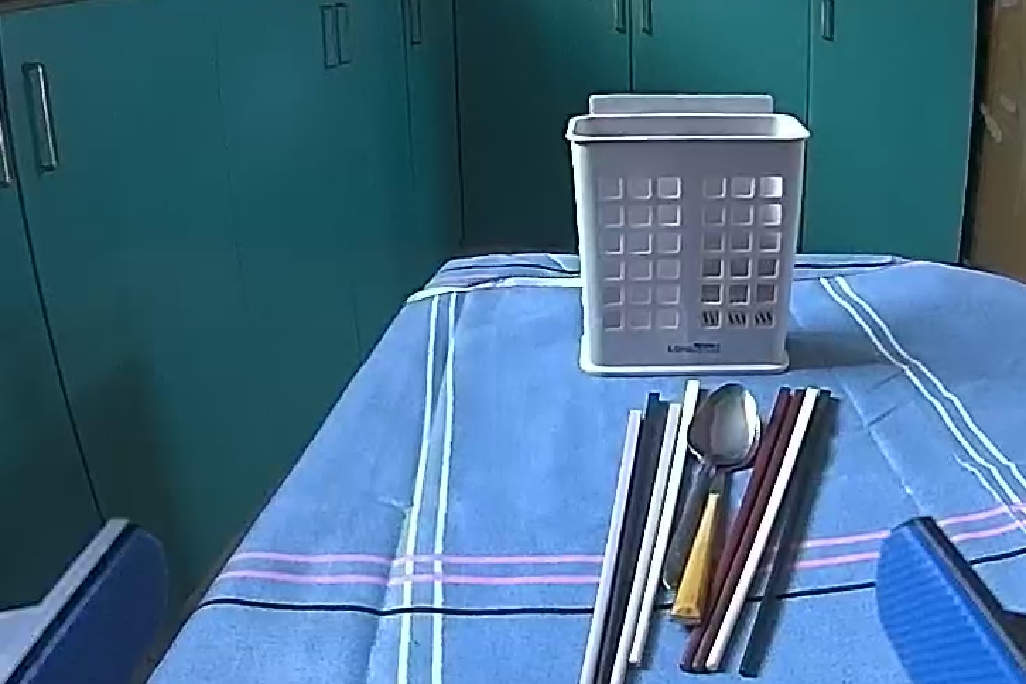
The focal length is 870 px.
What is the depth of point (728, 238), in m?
0.530
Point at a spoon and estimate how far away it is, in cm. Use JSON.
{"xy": [725, 435], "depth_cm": 47.6}
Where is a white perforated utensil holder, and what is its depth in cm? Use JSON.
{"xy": [686, 192], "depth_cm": 52.1}
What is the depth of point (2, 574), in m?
0.658
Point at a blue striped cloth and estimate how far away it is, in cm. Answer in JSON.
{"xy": [394, 626], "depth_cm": 34.8}
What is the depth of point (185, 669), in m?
0.319
